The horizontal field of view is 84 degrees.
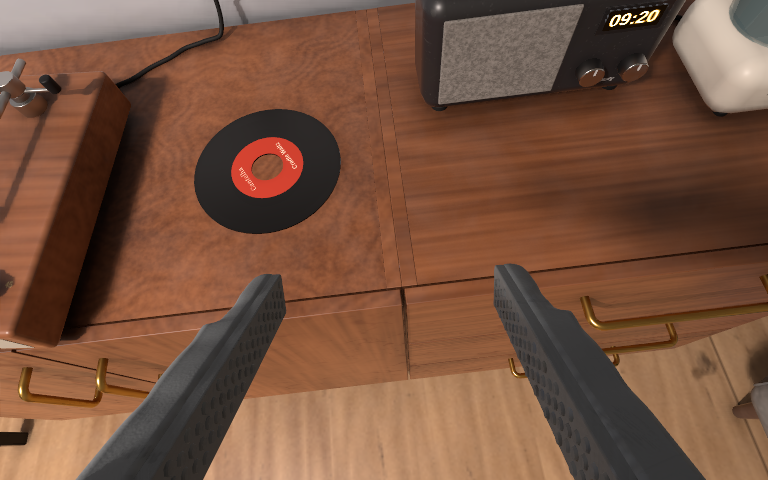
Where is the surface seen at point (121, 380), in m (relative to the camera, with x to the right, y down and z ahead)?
(-0.385, 0.206, 0.631)

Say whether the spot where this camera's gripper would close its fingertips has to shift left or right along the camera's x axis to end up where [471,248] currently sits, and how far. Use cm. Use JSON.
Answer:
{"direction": "right", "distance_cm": 9.0}

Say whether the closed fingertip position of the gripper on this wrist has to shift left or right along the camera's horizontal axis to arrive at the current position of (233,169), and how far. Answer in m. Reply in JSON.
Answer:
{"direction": "left", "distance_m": 0.180}

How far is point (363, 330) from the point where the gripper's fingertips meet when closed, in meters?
0.355

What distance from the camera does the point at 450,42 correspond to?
0.421m

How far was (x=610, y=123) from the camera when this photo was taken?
508 mm

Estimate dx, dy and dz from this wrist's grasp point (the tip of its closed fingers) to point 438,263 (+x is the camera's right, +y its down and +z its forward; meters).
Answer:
(0.055, 0.005, 0.280)

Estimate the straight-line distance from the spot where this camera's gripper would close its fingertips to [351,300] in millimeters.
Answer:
277

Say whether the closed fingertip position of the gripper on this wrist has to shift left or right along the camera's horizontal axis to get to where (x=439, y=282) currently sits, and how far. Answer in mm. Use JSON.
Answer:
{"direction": "right", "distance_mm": 55}

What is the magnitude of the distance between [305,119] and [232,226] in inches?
6.41

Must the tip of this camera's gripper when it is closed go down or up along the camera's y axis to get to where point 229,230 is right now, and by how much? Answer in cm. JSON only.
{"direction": "up", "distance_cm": 3.0}

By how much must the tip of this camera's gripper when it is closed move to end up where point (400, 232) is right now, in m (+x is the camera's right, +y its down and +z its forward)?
(0.016, -0.027, 0.298)

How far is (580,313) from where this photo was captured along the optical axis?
21.63 inches

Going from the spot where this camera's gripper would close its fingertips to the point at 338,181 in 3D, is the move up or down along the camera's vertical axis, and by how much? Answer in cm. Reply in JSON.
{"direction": "up", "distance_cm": 8.6}

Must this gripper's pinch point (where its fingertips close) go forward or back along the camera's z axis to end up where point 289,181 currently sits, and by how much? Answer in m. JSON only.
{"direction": "forward", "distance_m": 0.332}

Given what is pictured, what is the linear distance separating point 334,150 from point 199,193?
0.164 metres

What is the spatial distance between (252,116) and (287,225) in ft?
0.547

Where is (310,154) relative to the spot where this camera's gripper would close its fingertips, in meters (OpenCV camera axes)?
(-0.089, -0.121, 0.346)

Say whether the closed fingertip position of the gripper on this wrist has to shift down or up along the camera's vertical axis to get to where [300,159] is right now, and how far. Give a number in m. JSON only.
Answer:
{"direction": "up", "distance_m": 0.114}

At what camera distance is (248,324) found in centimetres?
13.0
